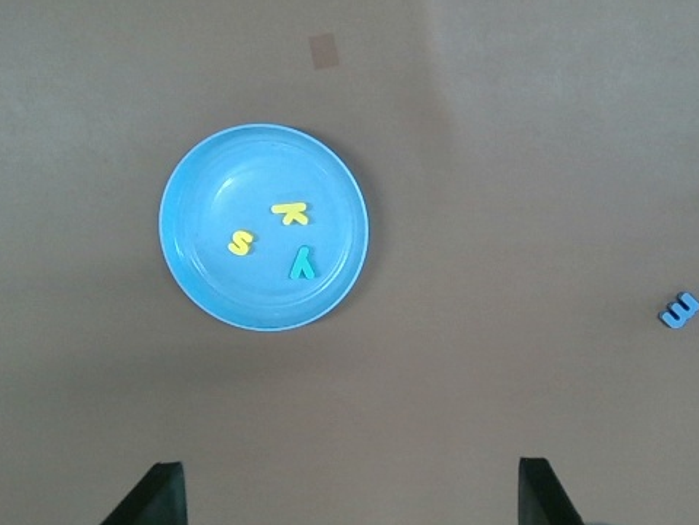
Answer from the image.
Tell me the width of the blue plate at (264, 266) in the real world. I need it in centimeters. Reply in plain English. From the image, the width of the blue plate at (264, 266) is estimated at 20cm.
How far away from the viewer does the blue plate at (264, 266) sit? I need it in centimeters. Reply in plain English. From the viewpoint of this photo, the blue plate at (264, 266) is 56cm away.
